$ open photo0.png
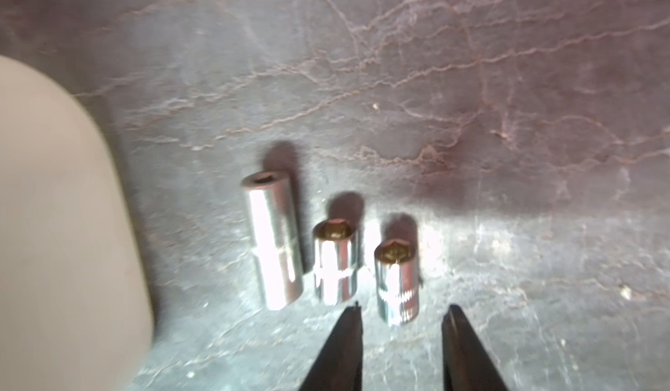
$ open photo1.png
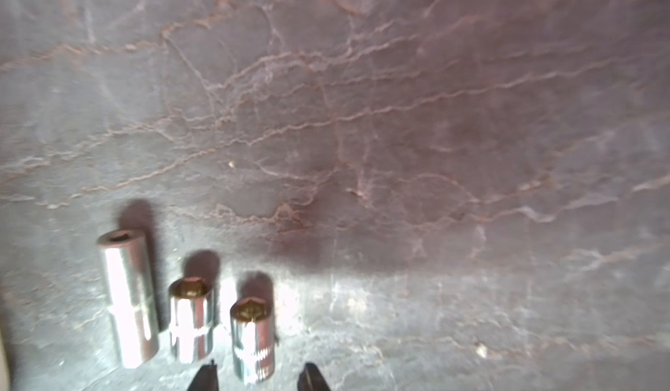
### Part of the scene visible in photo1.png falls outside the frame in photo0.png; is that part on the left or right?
right

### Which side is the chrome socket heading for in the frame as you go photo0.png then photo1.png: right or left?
left

